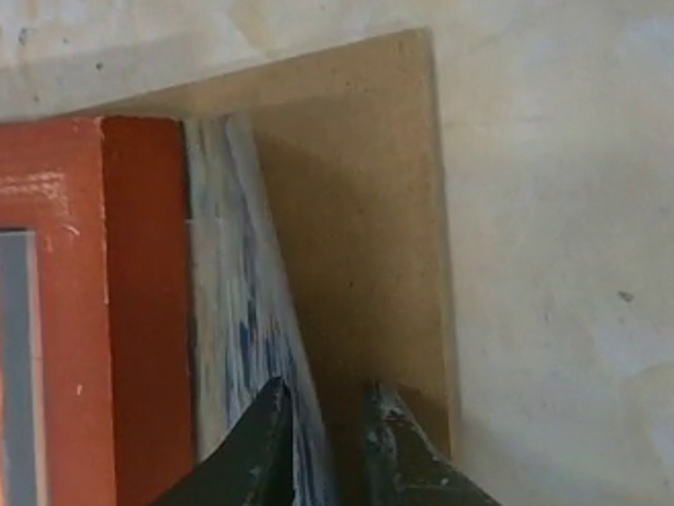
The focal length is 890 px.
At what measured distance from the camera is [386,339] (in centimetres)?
15.5

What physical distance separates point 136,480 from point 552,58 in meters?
0.109

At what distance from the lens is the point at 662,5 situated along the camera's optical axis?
127 millimetres

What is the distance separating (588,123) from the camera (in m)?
0.134

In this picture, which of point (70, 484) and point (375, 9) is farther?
point (70, 484)

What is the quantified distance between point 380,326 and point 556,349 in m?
0.032

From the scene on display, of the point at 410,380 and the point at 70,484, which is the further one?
the point at 70,484

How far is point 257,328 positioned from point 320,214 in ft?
0.083

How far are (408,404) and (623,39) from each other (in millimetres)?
68

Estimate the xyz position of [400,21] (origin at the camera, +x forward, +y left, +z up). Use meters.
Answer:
(0.152, -0.011, 0.039)

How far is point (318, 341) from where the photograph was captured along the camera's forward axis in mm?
163

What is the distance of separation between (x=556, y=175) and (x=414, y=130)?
25 mm

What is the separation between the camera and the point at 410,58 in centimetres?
15.0

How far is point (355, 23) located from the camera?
157 mm

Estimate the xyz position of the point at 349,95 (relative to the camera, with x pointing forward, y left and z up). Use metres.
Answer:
(0.157, -0.002, 0.028)

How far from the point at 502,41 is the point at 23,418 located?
0.148 m

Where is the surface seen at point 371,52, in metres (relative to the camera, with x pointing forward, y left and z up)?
(0.155, -0.006, 0.035)

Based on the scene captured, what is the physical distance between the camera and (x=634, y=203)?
13.0 cm

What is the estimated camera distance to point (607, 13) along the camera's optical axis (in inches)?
5.18

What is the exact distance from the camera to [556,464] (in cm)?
13.9

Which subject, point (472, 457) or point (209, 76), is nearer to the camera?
point (472, 457)
